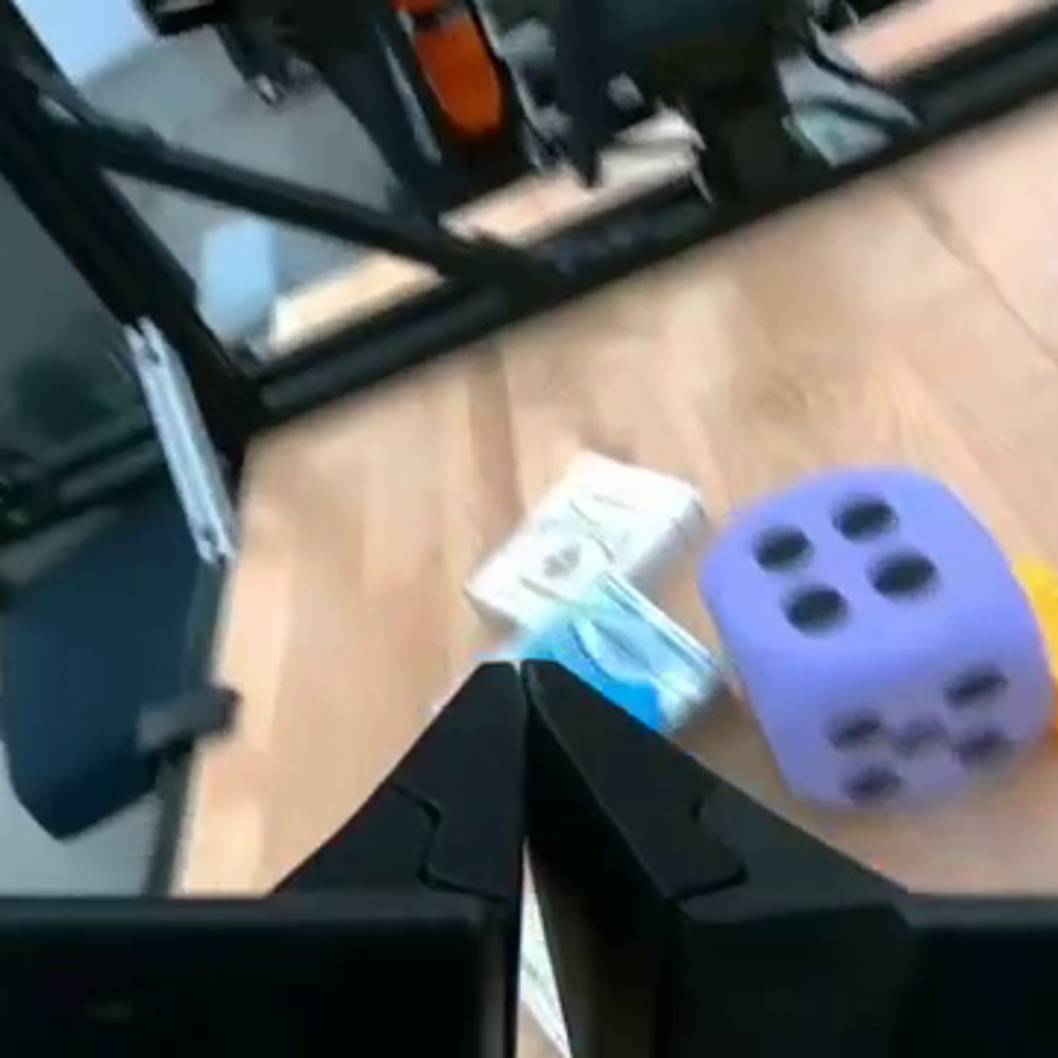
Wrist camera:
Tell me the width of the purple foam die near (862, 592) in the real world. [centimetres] About 7.9 centimetres, judging by the image.
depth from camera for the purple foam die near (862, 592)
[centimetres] The camera is 26.9 centimetres from the purple foam die near (862, 592).
